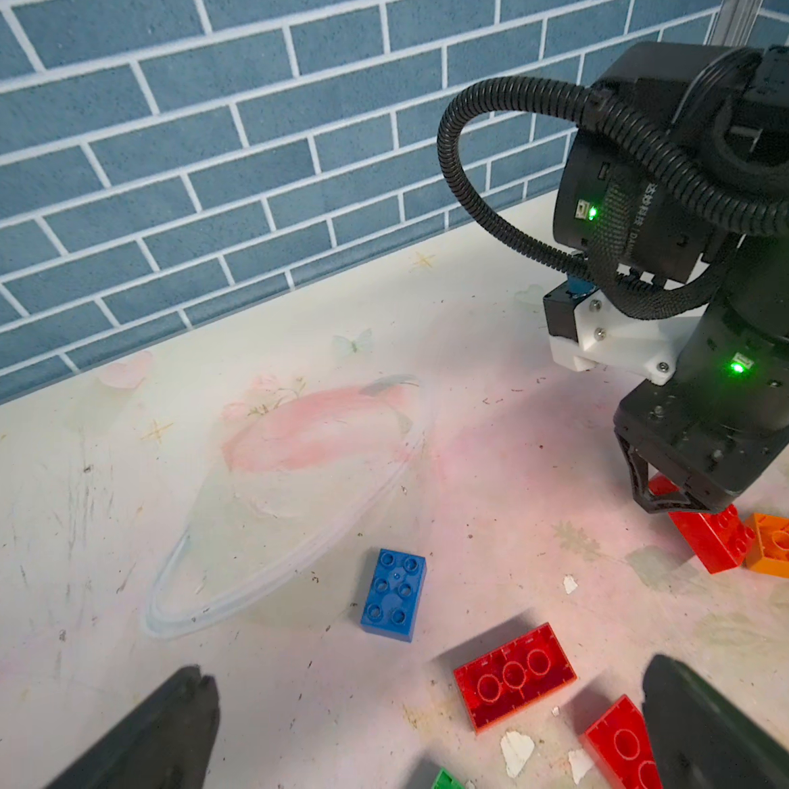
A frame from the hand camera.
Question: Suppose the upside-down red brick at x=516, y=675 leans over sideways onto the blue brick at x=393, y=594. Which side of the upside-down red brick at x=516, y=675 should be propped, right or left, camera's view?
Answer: left

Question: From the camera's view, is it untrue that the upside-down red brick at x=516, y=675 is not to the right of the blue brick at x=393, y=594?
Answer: yes

